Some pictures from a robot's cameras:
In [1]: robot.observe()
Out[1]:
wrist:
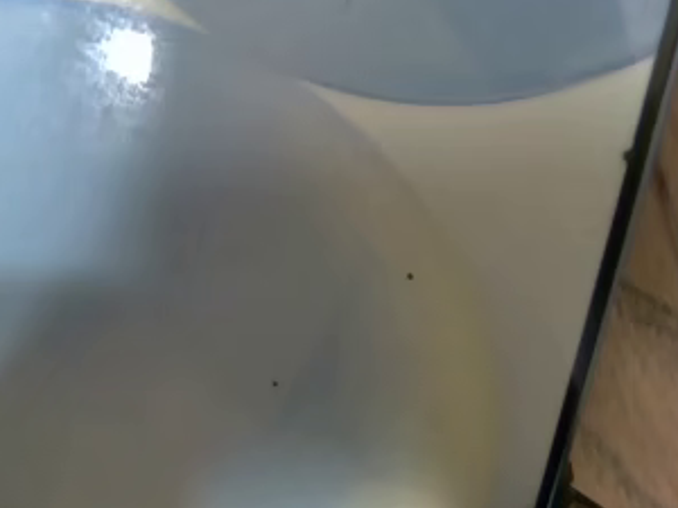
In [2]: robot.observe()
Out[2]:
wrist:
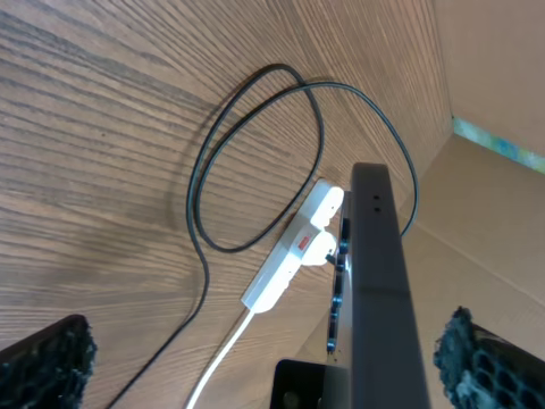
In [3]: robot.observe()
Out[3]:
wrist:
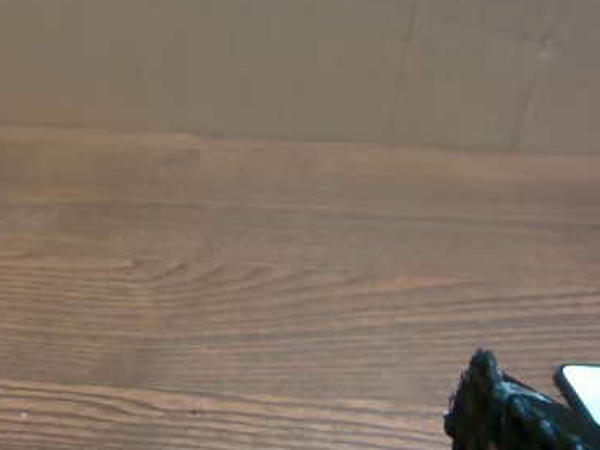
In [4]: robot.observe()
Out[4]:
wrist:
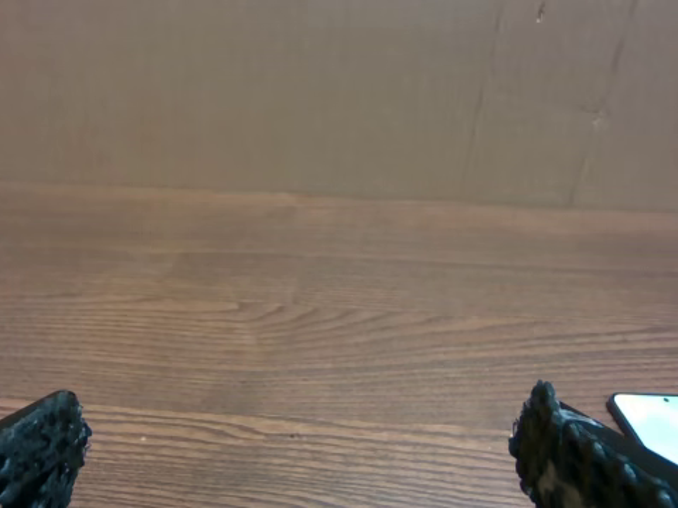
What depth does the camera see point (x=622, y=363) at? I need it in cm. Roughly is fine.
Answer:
The depth is 37cm.
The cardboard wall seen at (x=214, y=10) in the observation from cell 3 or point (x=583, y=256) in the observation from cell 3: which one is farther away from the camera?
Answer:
I'd go with the cardboard wall seen at (x=214, y=10) in the observation from cell 3.
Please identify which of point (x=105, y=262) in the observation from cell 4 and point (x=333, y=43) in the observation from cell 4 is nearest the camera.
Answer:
The nearer one is point (x=105, y=262) in the observation from cell 4.
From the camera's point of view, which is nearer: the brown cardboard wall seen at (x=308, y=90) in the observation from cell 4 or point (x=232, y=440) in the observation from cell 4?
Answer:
The nearer one is point (x=232, y=440) in the observation from cell 4.
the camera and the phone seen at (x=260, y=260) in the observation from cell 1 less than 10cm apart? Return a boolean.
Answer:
true
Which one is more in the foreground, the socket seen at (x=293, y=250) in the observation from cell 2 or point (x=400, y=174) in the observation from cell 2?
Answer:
I'd say the socket seen at (x=293, y=250) in the observation from cell 2.
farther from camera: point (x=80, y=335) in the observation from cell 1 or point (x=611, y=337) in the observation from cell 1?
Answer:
My answer is point (x=611, y=337) in the observation from cell 1.
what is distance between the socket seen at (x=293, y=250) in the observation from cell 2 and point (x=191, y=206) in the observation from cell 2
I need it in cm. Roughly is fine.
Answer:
Around 18cm, point to point.
